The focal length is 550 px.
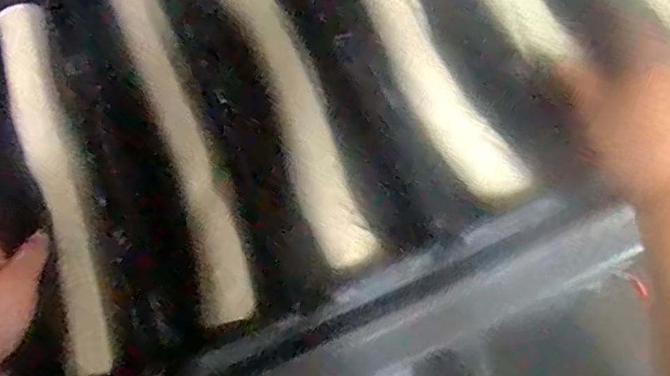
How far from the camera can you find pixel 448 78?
1.580 ft

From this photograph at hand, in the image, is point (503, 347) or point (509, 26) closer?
point (509, 26)

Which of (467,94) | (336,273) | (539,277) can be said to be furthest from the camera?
(539,277)

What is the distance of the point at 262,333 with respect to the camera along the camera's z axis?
1.355 ft

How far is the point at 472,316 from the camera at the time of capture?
0.71 metres

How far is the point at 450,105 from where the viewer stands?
469mm

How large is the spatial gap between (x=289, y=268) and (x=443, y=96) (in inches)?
7.65

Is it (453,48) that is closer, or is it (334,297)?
(334,297)

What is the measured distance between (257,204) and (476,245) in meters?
0.17

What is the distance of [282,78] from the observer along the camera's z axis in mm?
479

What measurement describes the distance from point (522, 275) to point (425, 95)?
33.6 centimetres

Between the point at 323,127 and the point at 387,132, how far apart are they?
2.13 inches

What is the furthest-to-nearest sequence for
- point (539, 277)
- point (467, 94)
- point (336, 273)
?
point (539, 277)
point (467, 94)
point (336, 273)

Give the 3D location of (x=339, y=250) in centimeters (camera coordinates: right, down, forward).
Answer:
(0.4, 4.8, 42.9)

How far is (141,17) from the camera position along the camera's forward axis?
19.94 inches

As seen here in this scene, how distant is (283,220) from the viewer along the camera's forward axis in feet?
1.43

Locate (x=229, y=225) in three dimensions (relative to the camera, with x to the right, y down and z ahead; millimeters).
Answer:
(-82, 29, 431)

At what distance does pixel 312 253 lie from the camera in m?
0.43

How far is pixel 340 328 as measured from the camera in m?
0.43

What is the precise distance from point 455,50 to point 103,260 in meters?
0.35

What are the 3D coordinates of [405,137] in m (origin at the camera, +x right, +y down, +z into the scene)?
(0.059, -0.043, 0.462)

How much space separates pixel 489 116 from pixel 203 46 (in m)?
0.25

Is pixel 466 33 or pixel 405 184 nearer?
pixel 405 184
